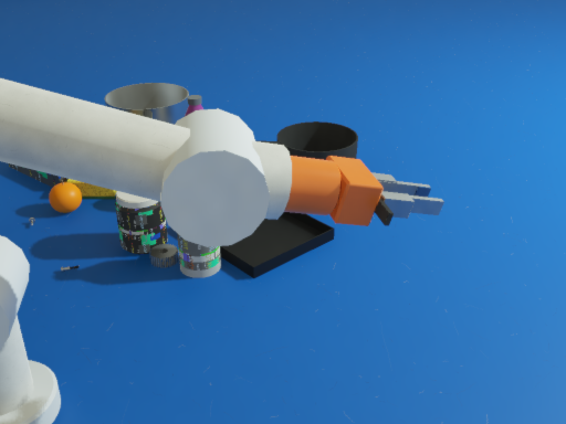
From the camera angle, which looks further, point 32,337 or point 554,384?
point 32,337

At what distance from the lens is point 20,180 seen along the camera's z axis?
1.42 meters

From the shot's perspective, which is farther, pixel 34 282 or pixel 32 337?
pixel 34 282

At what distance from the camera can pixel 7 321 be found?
2.274 feet

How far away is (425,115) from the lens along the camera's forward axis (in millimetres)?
1765

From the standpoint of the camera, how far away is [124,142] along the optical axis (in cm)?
61.2

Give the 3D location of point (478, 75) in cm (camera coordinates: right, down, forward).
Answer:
(60.3, -42.2, 207.0)

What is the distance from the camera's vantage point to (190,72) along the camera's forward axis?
2.13m

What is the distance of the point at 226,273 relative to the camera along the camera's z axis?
3.628ft

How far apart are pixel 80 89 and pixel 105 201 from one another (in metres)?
0.77

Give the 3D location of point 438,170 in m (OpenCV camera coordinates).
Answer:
(0.340, -0.091, 1.461)

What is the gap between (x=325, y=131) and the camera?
146.8cm

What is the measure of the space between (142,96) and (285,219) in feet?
2.04

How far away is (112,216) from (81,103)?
67.8cm

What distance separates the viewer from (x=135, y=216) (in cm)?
111.5

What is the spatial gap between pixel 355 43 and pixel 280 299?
159.9 cm
